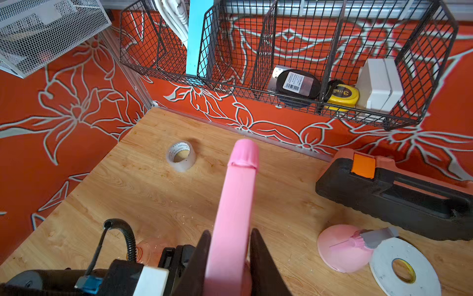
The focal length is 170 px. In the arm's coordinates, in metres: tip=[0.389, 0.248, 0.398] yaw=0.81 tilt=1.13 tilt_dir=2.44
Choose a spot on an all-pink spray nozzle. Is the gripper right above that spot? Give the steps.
All-pink spray nozzle: pixel (237, 194)
Going straight down, the gripper lands at: (232, 238)
Error right in the picture ≈ 0.007 m
Error up in the picture ≈ 0.010 m
Picture right, in the arm's axes = (cos(yaw), sin(yaw)) = (cos(0.81), sin(0.81)) = (0.689, 0.724)
Picture up, in the arm's axes = (-sin(yaw), cos(yaw)) = (-0.724, 0.689)
Move = error right * picture right + error up * picture up = 0.007 * (0.689, 0.724) + 0.010 * (-0.724, 0.689) = (-0.002, 0.012) m
New position = tip + move = (0.389, 0.248) + (-0.002, 0.012) = (0.387, 0.260) m
Length of the move = sqrt((-0.002)^2 + 0.012^2) = 0.012 m
Lined up (within 0.02 m)? 0.012 < 0.02, so yes
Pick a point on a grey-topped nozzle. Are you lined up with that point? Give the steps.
Grey-topped nozzle: pixel (378, 237)
Going straight down, the gripper lands at: (232, 238)
Error right in the picture ≈ 0.199 m
Error up in the picture ≈ 0.035 m
Picture right, in the arm's axes = (cos(yaw), sin(yaw)) = (cos(0.81), sin(0.81)) = (0.689, 0.724)
Picture up, in the arm's axes = (-sin(yaw), cos(yaw)) = (-0.724, 0.689)
Move = error right * picture right + error up * picture up = 0.199 * (0.689, 0.724) + 0.035 * (-0.724, 0.689) = (0.112, 0.168) m
New position = tip + move = (0.389, 0.248) + (0.112, 0.168) = (0.501, 0.416) m
Length of the move = sqrt(0.112^2 + 0.168^2) = 0.202 m
Lined up (within 0.02 m)? 0.202 >= 0.02, so no
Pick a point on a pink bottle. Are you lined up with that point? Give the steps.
Pink bottle: pixel (340, 251)
Going straight down, the gripper lands at: (232, 238)
Error right in the picture ≈ 0.166 m
Error up in the picture ≈ 0.026 m (measured in the arm's xy plane; from this camera angle, the point appears below the landing spot)
Picture right, in the arm's axes = (cos(yaw), sin(yaw)) = (cos(0.81), sin(0.81)) = (0.689, 0.724)
Picture up, in the arm's axes = (-sin(yaw), cos(yaw)) = (-0.724, 0.689)
Move = error right * picture right + error up * picture up = 0.166 * (0.689, 0.724) + 0.026 * (-0.724, 0.689) = (0.096, 0.138) m
New position = tip + move = (0.389, 0.248) + (0.096, 0.138) = (0.485, 0.386) m
Length of the move = sqrt(0.096^2 + 0.138^2) = 0.168 m
Lined up (within 0.02 m)? 0.168 >= 0.02, so no
